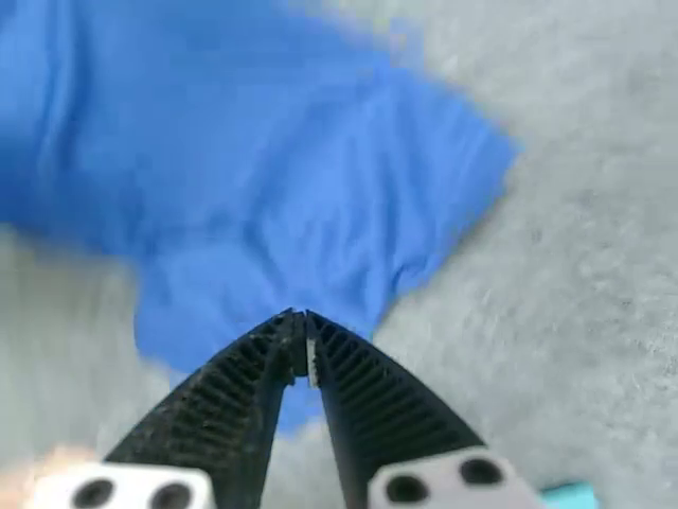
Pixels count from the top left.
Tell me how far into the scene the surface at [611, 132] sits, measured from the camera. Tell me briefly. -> Along the camera's viewing axis, the surface at [611, 132] is 0.26 metres out.
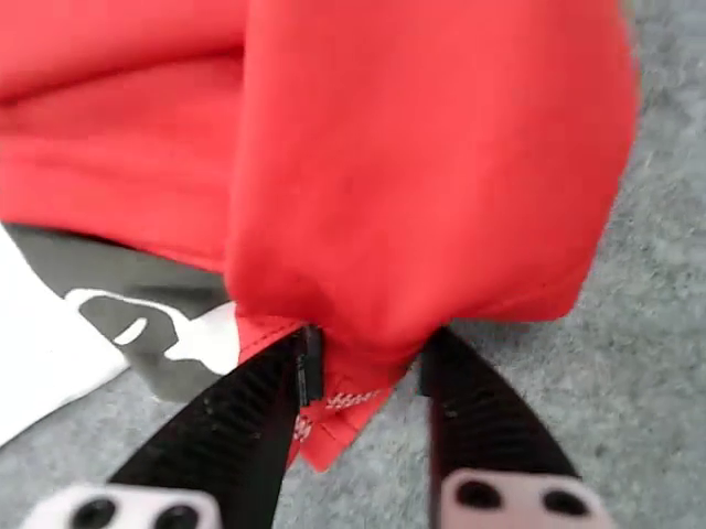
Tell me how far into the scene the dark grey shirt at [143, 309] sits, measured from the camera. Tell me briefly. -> Along the camera's viewing axis, the dark grey shirt at [143, 309] is 0.15 metres out.
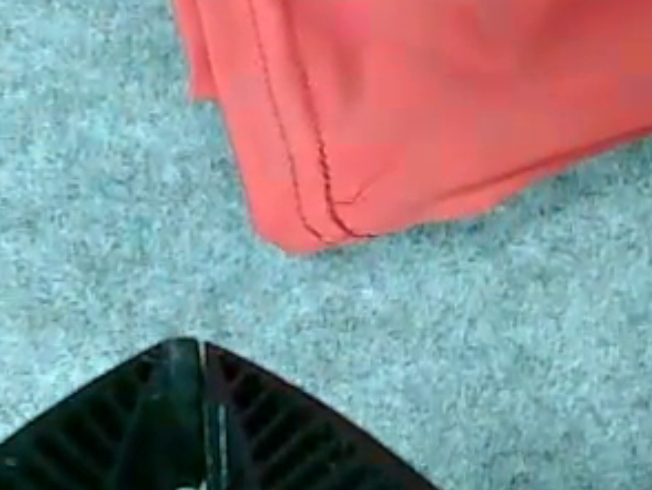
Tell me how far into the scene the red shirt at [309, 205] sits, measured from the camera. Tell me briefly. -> Along the camera's viewing axis, the red shirt at [309, 205] is 0.20 metres out.
